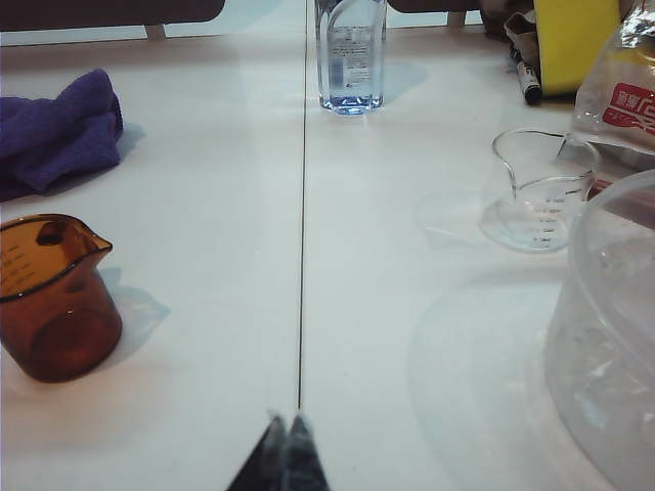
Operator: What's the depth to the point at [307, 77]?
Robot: ~51.2 centimeters.
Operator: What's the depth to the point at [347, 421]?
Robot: ~20.5 centimeters.
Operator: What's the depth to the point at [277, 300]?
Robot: ~26.2 centimeters.
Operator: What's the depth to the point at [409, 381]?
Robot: ~22.0 centimeters.
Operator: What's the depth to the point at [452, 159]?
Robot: ~37.3 centimeters.
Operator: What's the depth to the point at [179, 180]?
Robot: ~36.1 centimeters.
